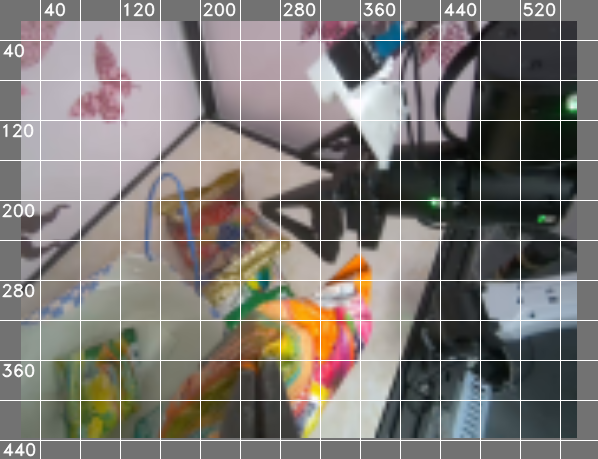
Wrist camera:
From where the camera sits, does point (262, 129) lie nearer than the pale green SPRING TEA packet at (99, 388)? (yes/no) no
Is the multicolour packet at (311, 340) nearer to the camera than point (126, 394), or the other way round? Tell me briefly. Going with the multicolour packet at (311, 340).
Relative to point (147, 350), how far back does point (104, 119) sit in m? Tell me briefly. It's 0.108 m farther away.
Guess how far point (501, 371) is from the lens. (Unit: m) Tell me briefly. Around 0.532 m.
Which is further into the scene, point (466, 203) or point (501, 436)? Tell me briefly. It would be point (501, 436).
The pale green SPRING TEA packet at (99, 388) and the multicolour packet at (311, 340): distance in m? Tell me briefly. About 0.447 m, straight-line.
